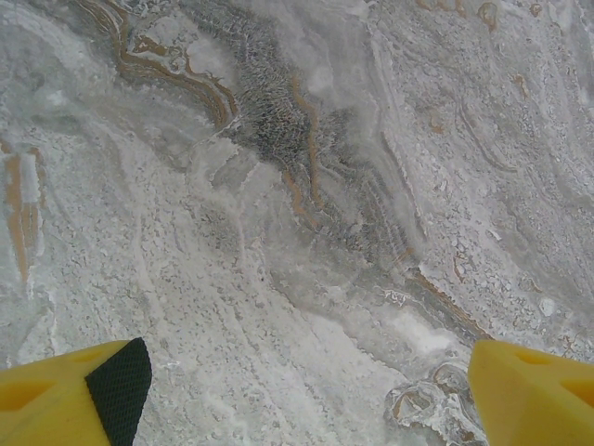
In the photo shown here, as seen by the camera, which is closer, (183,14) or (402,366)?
(183,14)

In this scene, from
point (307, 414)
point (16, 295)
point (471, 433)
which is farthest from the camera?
point (471, 433)

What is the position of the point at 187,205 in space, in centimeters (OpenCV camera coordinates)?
(-5.0, -0.8, 15.9)

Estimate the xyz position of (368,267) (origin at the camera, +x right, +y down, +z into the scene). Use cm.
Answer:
(3.3, 2.1, 17.9)

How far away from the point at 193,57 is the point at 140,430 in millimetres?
163

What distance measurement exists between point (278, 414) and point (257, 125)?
133 mm

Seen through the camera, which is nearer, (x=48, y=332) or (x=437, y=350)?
(x=48, y=332)

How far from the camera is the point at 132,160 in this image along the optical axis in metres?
0.154

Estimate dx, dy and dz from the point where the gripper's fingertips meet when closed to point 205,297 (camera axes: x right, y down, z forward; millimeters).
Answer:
(-43, -3, 67)

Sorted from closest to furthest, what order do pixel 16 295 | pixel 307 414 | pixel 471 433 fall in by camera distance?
pixel 16 295 < pixel 307 414 < pixel 471 433

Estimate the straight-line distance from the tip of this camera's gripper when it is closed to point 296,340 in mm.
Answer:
79

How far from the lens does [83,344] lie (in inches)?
5.78

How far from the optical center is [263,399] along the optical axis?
16.4cm

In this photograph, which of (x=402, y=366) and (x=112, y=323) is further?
(x=402, y=366)

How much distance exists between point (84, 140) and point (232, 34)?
0.263 ft

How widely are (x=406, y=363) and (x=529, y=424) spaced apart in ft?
0.387

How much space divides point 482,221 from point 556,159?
64mm

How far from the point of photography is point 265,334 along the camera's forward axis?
0.166 m

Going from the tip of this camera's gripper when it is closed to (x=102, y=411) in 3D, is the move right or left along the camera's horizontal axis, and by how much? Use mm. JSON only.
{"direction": "left", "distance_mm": 42}

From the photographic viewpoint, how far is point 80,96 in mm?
150

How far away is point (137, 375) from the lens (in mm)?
88

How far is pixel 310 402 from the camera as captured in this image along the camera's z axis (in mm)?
170

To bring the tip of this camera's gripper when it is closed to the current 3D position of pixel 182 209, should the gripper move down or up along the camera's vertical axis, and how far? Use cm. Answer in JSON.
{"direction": "up", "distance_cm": 4.1}

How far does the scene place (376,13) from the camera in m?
0.185

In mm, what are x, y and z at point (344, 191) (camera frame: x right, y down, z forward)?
(21, -15, 178)

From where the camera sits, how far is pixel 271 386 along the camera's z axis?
0.165 metres

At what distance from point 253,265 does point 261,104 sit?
7.4 cm
